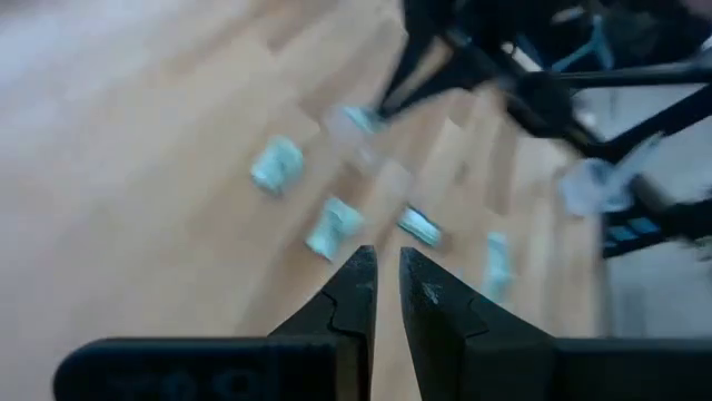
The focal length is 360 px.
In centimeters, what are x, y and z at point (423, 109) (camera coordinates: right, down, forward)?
(9.1, -13.2, 50.5)

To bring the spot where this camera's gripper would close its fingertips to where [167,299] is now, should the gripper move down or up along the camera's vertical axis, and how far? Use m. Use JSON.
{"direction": "down", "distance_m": 0.048}

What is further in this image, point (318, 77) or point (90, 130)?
point (318, 77)

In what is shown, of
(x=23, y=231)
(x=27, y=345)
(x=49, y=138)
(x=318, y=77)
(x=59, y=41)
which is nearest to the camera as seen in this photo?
(x=27, y=345)

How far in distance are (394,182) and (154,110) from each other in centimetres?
24.8

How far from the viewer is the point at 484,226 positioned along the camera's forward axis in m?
0.45

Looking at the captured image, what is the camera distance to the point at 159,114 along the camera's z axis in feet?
1.02

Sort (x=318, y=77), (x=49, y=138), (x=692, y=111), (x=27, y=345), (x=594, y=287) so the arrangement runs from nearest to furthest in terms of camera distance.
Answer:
(x=27, y=345)
(x=49, y=138)
(x=318, y=77)
(x=594, y=287)
(x=692, y=111)

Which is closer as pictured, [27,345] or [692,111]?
[27,345]

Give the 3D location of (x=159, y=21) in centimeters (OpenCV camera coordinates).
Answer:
(-19.7, -18.1, 35.4)

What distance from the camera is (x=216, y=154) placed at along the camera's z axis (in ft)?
1.05

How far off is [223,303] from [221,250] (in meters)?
0.04

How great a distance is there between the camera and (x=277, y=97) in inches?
15.17

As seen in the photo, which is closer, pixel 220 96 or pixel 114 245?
pixel 114 245

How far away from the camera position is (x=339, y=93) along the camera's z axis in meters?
0.44

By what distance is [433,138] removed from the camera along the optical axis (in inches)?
19.11

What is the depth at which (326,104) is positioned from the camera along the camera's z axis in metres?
0.42

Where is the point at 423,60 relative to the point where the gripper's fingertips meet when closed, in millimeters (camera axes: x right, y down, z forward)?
(34, -117, 136)

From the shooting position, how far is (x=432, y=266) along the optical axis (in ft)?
0.30

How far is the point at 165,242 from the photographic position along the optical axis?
0.885 ft

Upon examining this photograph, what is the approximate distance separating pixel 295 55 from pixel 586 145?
0.58 metres

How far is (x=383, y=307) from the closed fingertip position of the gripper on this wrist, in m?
0.24

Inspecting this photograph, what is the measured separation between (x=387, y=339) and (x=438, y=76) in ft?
0.73

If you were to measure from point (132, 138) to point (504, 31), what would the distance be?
0.944 ft

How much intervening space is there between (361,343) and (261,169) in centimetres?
29.2

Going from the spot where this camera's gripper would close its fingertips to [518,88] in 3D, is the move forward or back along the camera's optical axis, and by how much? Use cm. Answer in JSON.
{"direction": "forward", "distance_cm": 12.4}

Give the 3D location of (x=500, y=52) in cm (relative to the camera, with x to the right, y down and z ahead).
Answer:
(9.1, -9.6, 22.9)
